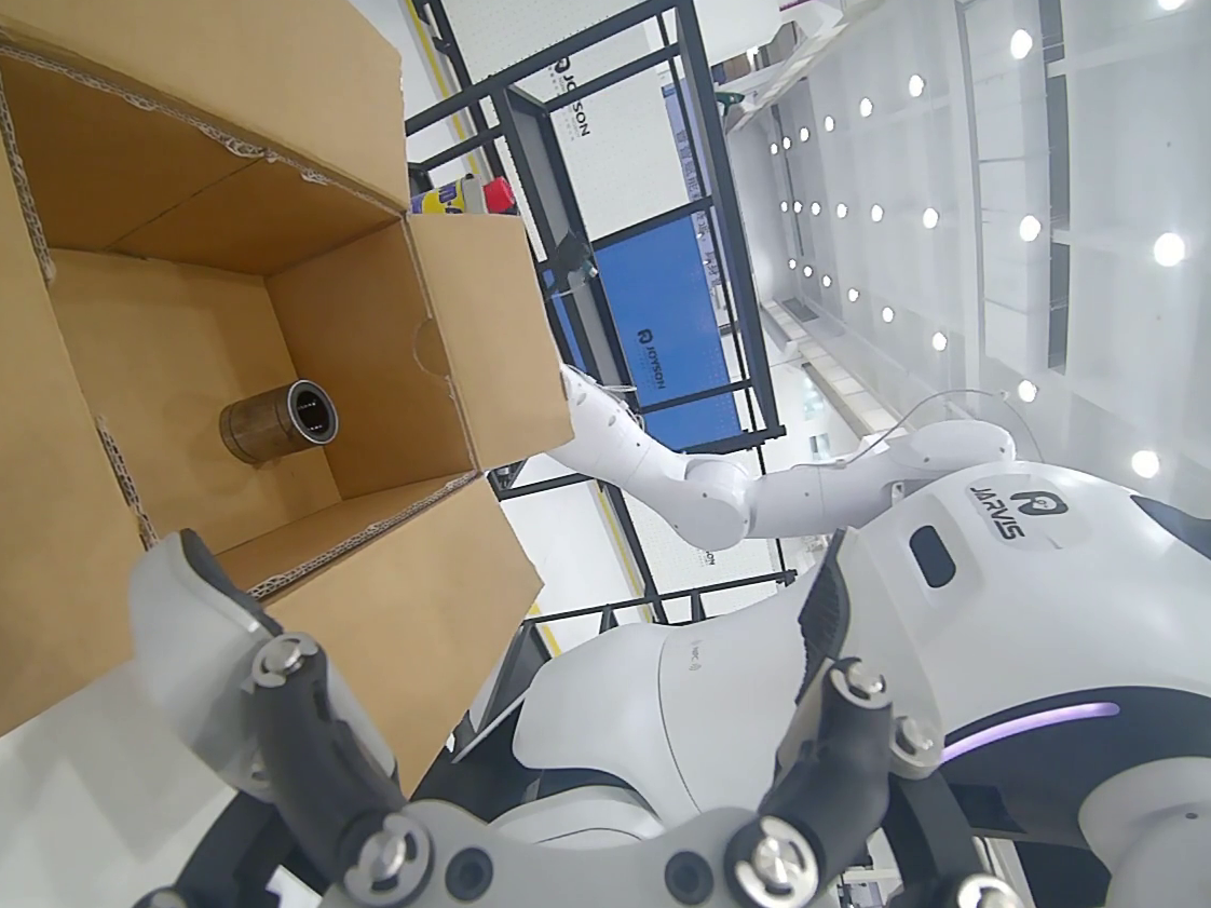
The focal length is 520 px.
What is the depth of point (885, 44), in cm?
431.7
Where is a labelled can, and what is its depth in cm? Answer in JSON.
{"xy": [296, 417], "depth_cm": 37.8}
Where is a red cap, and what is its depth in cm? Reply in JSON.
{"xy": [498, 191], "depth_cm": 61.4}
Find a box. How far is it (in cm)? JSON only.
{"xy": [166, 222], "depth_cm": 31.5}
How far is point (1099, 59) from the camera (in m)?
3.062
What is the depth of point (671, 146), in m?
2.596
